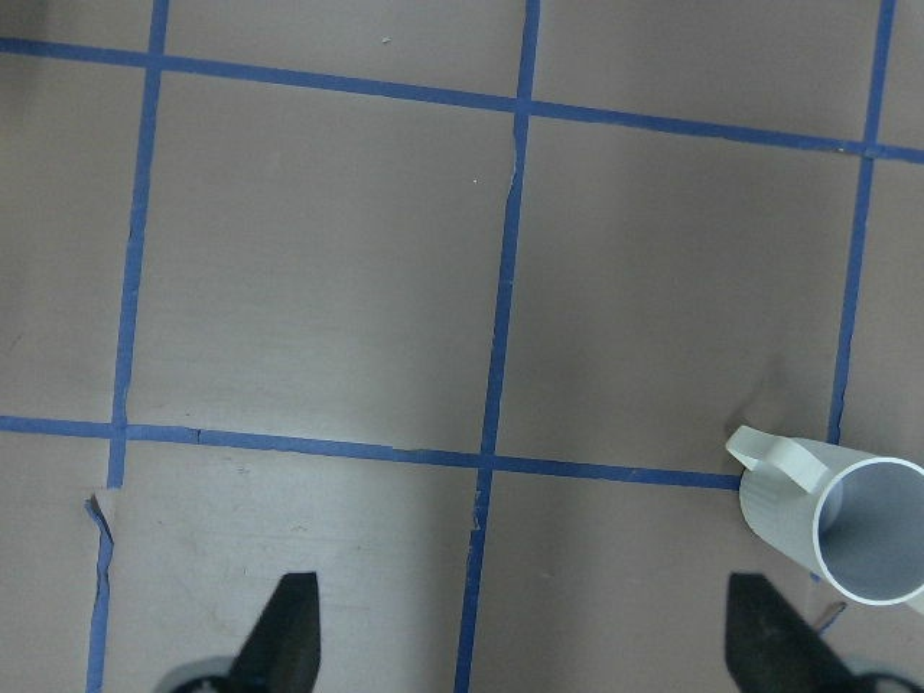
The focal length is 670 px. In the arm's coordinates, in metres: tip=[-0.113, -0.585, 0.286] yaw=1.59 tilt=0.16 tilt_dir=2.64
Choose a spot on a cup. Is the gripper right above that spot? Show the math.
Cup: at (842, 508)
Where the gripper would land: (454, 445)
Error right in the picture: about 0.270 m
Error up in the picture: about -0.051 m
Picture right, in the arm's axes = (cos(yaw), sin(yaw)) = (cos(1.59), sin(1.59)) = (-0.019, 1.000)
Picture up, in the arm's axes = (-sin(yaw), cos(yaw)) = (-1.000, -0.019)
Move = error right * picture right + error up * picture up = 0.270 * (-0.019, 1.000) + (-0.051) * (-1.000, -0.019) = (0.046, 0.271) m
Goal = tip + move = (-0.113, -0.585) + (0.046, 0.271) = (-0.067, -0.314) m
Distance to move = sqrt(0.046^2 + 0.271^2) = 0.275 m
Lined up (within 0.02 m)? 0.275 >= 0.02, so no
